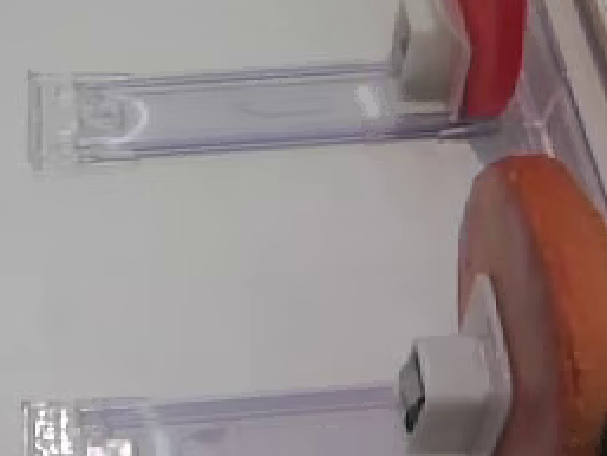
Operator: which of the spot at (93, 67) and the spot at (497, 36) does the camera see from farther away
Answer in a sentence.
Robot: It's the spot at (93, 67).
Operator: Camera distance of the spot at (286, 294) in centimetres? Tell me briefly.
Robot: About 36.1 cm from the camera.
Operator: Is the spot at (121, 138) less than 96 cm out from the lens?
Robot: Yes.
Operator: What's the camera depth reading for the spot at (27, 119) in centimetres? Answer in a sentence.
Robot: It's 39.5 cm away.
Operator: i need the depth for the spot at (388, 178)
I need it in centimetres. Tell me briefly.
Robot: 38.8 cm or so.
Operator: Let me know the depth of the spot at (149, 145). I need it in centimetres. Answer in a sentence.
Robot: I'd estimate 39.2 cm.
